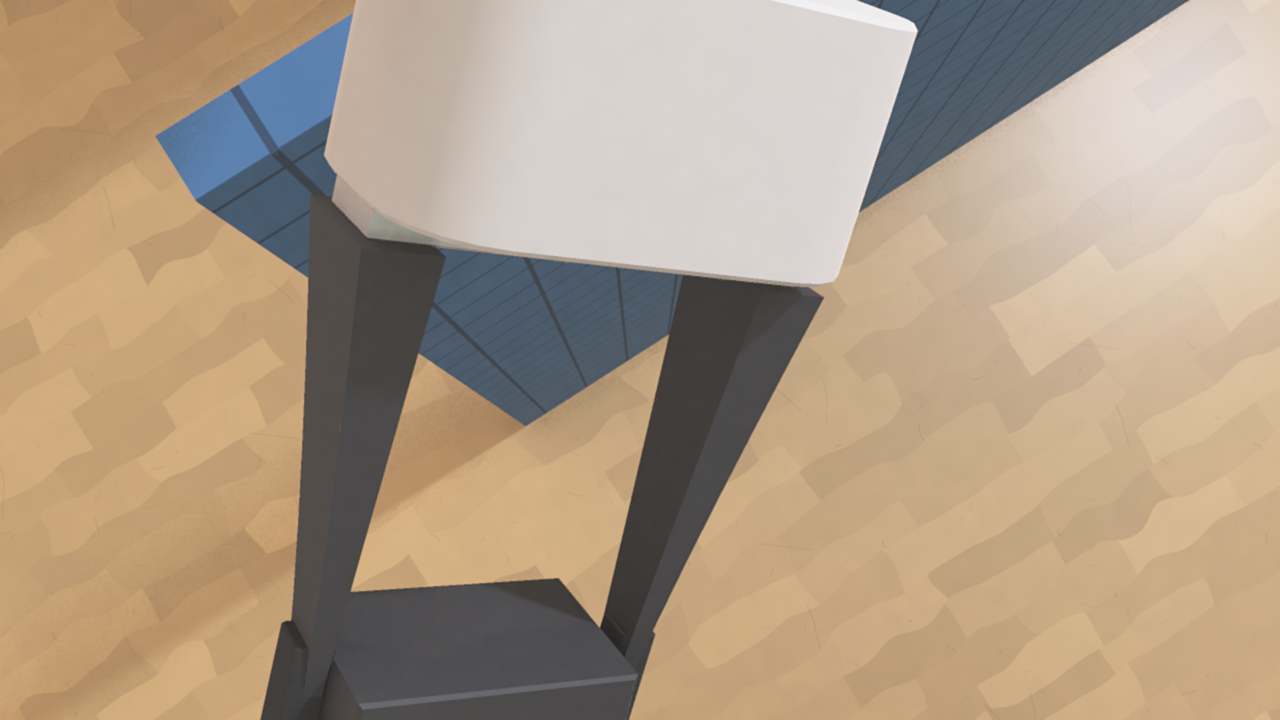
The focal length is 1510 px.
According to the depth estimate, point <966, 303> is 145 cm from the camera.
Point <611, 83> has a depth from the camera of 25 cm.
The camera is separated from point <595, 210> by 25 cm.
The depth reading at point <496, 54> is 24 cm.
